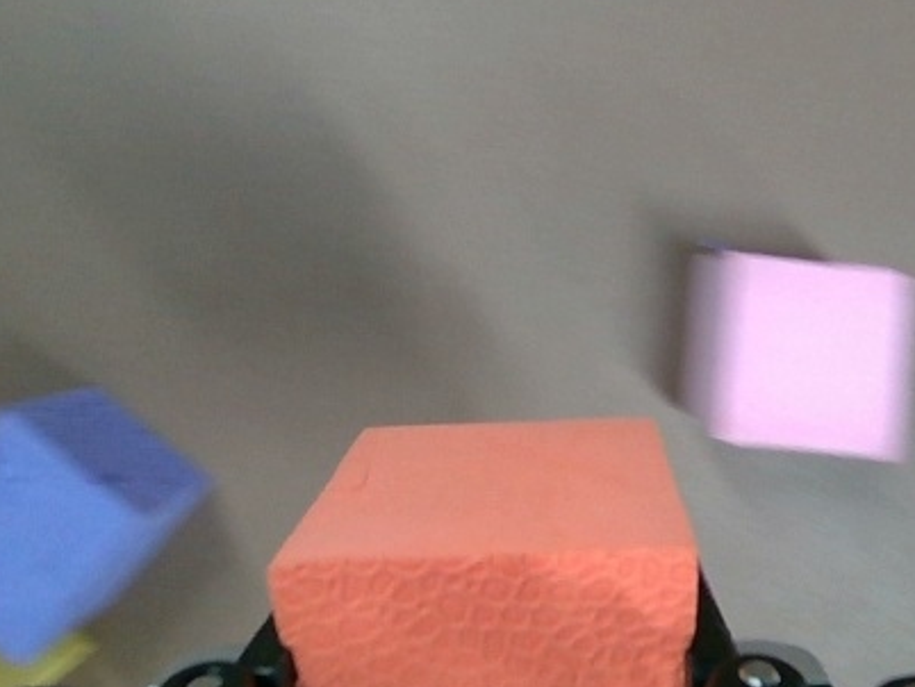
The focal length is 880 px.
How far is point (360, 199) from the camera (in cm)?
34.7
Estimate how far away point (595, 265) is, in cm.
35.0
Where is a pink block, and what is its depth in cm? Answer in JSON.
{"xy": [797, 358], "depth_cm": 29.2}
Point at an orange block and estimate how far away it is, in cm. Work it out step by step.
Position in the image: (483, 590)
Endpoints: (274, 614), (693, 614)
Size in pixels = 693 - 274 = 419 px
Actual size ≈ 5.8 cm
Distance = focal length × actual size / size in pixels = 880 × 5.8 / 419 = 12.2 cm
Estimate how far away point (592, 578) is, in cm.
11.9
